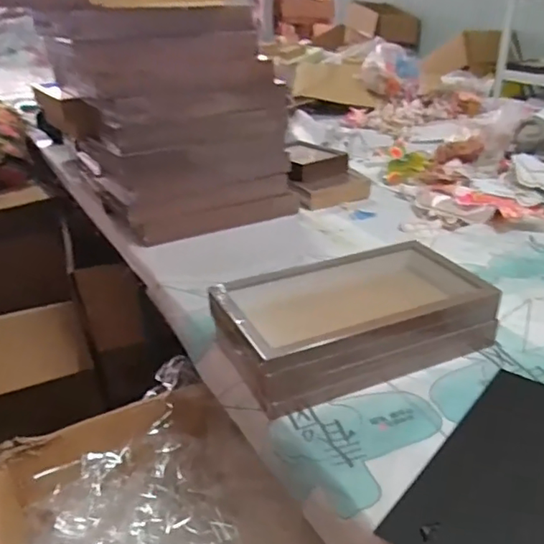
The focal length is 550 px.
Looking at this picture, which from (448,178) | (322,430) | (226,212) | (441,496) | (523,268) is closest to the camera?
(441,496)

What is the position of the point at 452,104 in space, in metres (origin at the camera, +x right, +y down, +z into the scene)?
(0.693, -0.632, 2.132)

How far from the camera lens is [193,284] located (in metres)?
0.972

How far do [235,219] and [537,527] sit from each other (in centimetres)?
88.4

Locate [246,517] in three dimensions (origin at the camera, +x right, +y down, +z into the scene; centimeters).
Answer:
(-3.5, 33.6, 72.5)

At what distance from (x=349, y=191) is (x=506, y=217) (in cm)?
38.1

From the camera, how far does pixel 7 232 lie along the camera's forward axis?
6.054 ft

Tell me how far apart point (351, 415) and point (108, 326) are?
0.881 meters

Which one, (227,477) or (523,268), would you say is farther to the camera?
(523,268)

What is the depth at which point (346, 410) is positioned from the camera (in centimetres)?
65.6

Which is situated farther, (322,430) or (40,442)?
(40,442)

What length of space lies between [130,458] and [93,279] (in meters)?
0.644

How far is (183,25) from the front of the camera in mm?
1116

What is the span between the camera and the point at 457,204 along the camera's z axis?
1233 millimetres

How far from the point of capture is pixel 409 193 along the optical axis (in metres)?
1.356

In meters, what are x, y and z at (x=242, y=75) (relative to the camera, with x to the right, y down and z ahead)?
(-0.054, -0.396, 1.199)

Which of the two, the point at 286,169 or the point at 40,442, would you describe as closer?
the point at 40,442

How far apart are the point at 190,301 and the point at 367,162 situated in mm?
805

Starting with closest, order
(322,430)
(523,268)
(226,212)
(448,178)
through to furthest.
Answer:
(322,430)
(523,268)
(226,212)
(448,178)

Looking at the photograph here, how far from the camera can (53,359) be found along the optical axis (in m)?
1.541

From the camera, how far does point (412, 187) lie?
1378 millimetres

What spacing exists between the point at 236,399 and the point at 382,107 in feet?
5.387

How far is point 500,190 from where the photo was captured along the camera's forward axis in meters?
1.261
